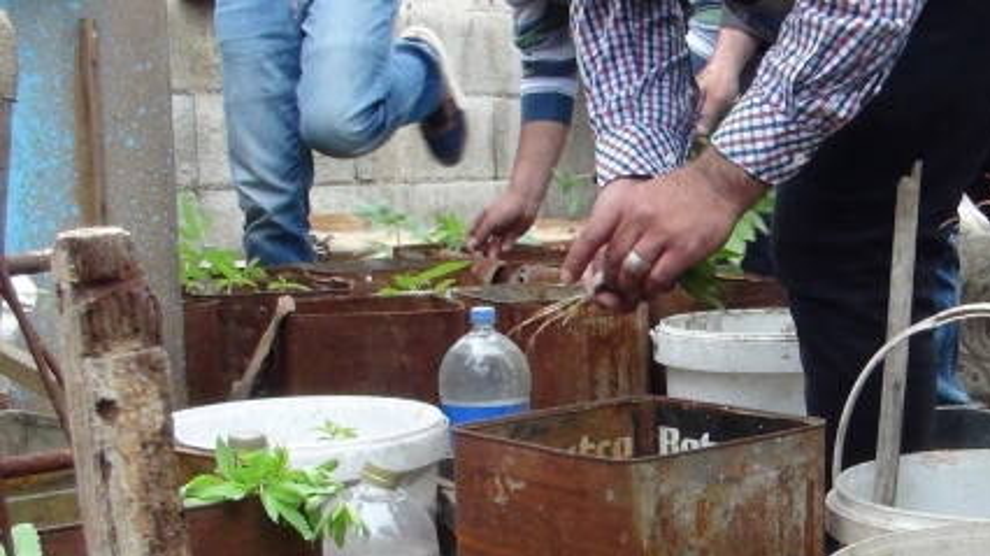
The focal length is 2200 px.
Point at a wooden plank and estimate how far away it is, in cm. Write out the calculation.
Position in the image: (891, 331)
Endpoints: (881, 503), (916, 161)
Size in pixels = sqrt((916 - 881)^2 + (503 - 161)^2) = 344 px
True size ≈ 30.4 cm
Distance from the camera = focal length * true size / size in pixels = 2200 * 30.4 / 344 = 194.4 cm
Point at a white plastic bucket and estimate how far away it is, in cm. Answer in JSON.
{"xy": [981, 494], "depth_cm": 212.7}
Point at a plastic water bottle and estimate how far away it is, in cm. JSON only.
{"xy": [382, 536], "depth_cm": 194.6}
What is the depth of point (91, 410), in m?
1.110
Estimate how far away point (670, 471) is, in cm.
172.9
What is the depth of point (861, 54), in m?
1.888
